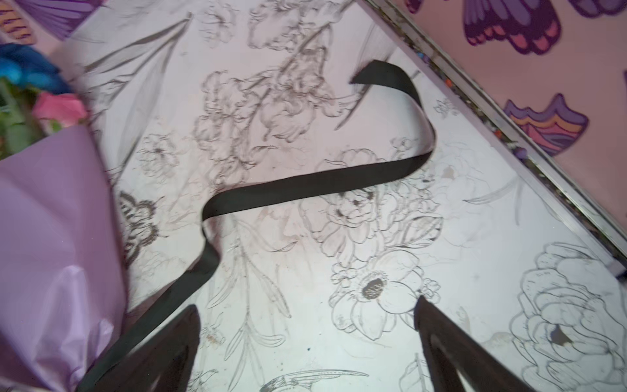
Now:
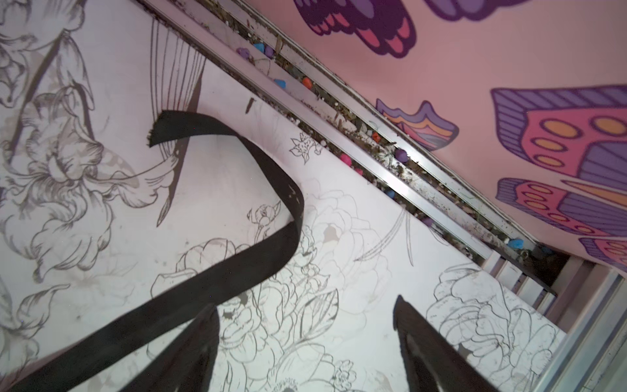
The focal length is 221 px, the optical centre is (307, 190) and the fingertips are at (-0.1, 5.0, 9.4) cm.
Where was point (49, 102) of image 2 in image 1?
[308, 53]
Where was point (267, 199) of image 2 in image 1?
[408, 135]
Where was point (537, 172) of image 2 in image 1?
out of view
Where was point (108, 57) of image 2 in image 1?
[344, 37]
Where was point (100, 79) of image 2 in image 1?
[336, 46]
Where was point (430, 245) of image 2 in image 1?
[540, 214]
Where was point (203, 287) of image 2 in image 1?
[343, 176]
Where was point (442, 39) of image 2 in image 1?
[584, 33]
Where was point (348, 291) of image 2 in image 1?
[452, 223]
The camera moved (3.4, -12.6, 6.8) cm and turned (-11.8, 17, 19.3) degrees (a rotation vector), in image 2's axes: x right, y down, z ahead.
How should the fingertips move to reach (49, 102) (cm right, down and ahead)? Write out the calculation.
Same point in image 1: (308, 53)
Lens distortion: small
With the camera's turn undone = (308, 53) rotated by (11.8, -17, -19.3) degrees = (167, -14)
Shift in x = 167 − 49 = 118 px
Pixels from centre = 167 − 307 = -140 px
Depth = (focal length × move right − pixels from centre × move ahead) / shift = (221 × 3.4 − (-140) × 6.8) / 118 = (751.4 − (-952)) / 118 = 1703.4 / 118 = 14.4 cm
Right of the camera ≈ -16.9 cm
Down from the camera ≈ -5.4 cm
From the fingertips = (right, down, depth) − fingertips = (-16.9, -5.4, 14.4) − (-0.1, 5.0, 9.4) = (-16.8, -10.4, 5.0) cm
Between the fingers? no
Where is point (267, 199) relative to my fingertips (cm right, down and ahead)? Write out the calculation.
Same point in image 1: (408, 135)
Lens distortion: small
With the camera's turn undone = (408, 135) rotated by (11.8, -17, -19.3) degrees = (311, 69)
Shift in y = 69 − 199 = -130 px
Pixels from centre = 69 − 190 = -121 px
Depth = (focal length × move down − pixels from centre × move ahead) / shift = (221 × (-12.6) − (-121) × 6.8) / (-130) = (-2784.6 − (-822.8)) / (-130) = -1961.8 / (-130) = 15.1 cm
Right of the camera = (x − centre x) × depth / focal length = (267 − 307) × 15.1 / 221 = -2.7 cm
Down from the camera = (y − centre y) × depth / focal length = (199 − 190) × 15.1 / 221 = 0.6 cm
From the fingertips = (right, down, depth) − fingertips = (-2.7, 0.6, 15.1) − (-0.1, 5.0, 9.4) = (-2.6, -4.4, 5.7) cm
Between the fingers? no
